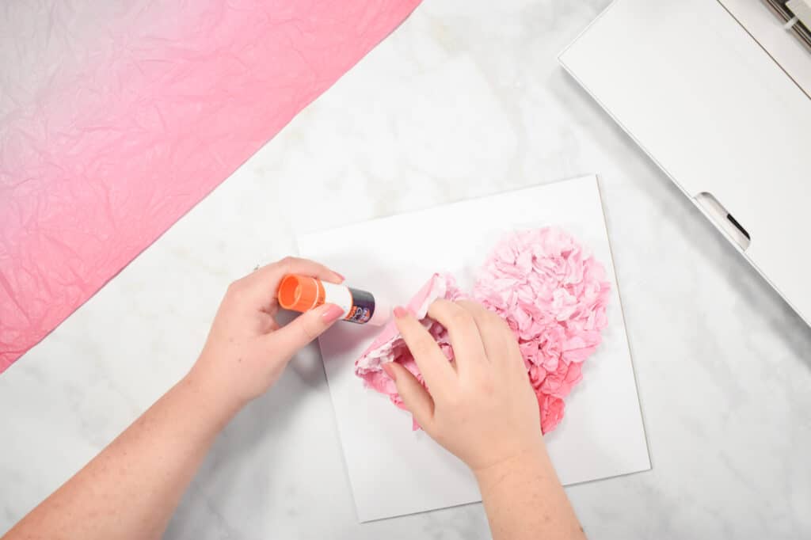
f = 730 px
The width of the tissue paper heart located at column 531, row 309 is 8.4 inches.
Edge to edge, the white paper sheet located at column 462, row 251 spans 10.6 inches.
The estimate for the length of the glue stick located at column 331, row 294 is 3.3 inches.
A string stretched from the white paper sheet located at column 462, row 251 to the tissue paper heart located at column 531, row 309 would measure 3.8 inches.
